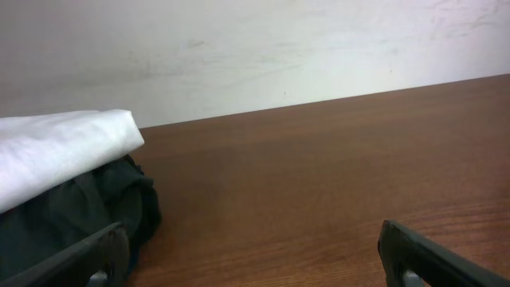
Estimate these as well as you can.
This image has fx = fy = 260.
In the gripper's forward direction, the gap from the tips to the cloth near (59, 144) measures 0.12 m.
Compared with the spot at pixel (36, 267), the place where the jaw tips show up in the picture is higher.
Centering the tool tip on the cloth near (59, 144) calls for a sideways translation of 0.17 m to the left.
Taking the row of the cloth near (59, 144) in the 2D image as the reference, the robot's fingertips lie below it.
